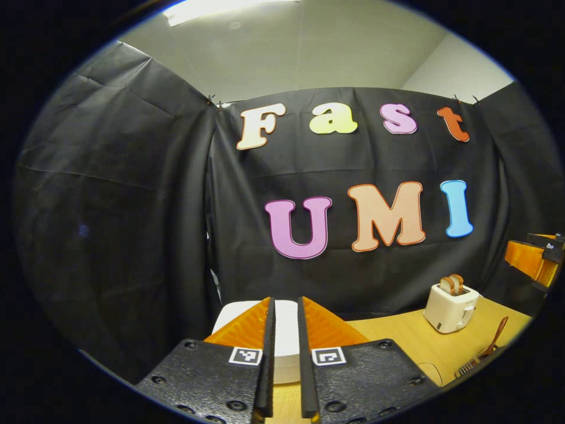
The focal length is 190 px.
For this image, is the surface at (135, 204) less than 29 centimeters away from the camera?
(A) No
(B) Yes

(A) No

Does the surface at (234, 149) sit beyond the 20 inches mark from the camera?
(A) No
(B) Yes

(B) Yes

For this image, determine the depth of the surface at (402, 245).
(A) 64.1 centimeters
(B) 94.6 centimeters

(A) 64.1 centimeters

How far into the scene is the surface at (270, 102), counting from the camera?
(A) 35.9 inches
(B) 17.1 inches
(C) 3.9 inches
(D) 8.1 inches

(A) 35.9 inches

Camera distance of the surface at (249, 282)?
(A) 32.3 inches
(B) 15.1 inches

(A) 32.3 inches

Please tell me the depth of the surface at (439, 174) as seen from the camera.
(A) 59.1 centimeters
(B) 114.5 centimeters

(A) 59.1 centimeters

